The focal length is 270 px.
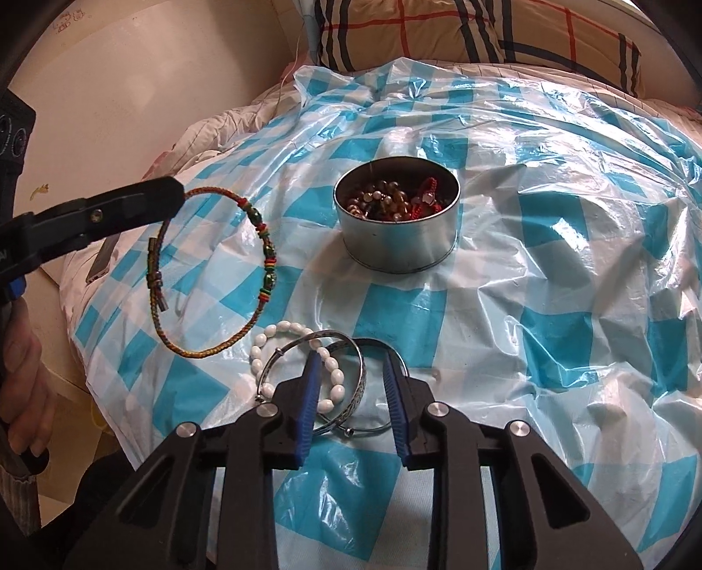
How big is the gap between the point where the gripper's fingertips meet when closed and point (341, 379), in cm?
2.2

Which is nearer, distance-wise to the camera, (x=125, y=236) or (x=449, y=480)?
(x=449, y=480)

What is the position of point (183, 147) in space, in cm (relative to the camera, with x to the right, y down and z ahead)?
(-41.8, -36.2, 49.8)

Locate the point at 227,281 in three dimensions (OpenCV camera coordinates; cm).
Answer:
(-10.7, -1.1, 21.6)

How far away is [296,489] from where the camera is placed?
0.343 feet

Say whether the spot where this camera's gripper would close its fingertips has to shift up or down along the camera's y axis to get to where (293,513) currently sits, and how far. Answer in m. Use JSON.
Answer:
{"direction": "down", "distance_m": 0.066}

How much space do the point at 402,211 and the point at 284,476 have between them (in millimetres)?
205

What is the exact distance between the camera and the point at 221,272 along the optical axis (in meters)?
0.222

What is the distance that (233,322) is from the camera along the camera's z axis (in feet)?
0.608

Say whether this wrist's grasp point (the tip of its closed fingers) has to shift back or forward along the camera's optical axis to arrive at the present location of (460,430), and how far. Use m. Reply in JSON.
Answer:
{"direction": "back", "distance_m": 0.062}

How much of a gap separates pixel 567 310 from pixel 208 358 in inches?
9.28

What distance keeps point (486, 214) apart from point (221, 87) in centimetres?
103.7

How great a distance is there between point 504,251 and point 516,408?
0.389 ft

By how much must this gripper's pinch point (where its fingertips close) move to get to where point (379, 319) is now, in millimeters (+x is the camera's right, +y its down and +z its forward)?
(16, -20, 43)

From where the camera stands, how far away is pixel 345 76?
608 mm

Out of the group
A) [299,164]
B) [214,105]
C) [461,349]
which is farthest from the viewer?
[214,105]

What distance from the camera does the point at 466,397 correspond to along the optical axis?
0.124m

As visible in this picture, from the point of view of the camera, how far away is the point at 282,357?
0.556 ft

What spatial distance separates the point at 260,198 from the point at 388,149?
0.164m

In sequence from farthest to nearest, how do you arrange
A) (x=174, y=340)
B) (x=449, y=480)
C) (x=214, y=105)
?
(x=214, y=105) → (x=174, y=340) → (x=449, y=480)

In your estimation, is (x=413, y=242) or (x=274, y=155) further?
(x=274, y=155)

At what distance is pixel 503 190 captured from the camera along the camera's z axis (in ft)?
0.675

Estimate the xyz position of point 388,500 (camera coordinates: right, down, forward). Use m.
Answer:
(0.016, 0.091, 0.093)

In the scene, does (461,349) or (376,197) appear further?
(376,197)

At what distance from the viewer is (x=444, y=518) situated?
0.131ft

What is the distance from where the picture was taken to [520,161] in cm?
20.9

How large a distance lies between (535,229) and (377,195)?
136 millimetres
